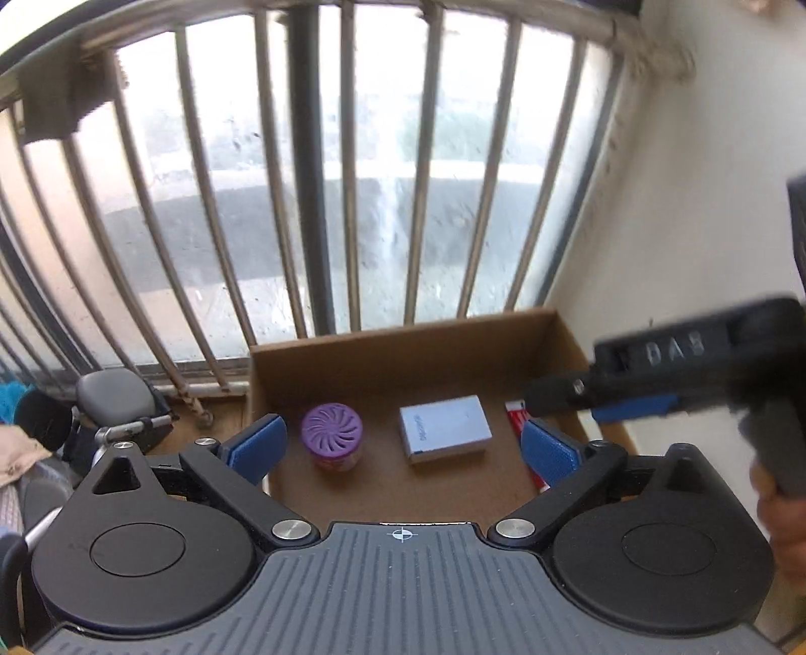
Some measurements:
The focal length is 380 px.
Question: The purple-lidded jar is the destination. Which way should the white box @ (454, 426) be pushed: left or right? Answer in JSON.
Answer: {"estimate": "left"}

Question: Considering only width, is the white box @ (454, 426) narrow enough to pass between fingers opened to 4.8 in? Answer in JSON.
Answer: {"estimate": true}

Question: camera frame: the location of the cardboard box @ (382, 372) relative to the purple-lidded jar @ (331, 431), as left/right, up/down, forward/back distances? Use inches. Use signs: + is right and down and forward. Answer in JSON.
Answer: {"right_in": 1.8, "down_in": -2.1, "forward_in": 2.9}

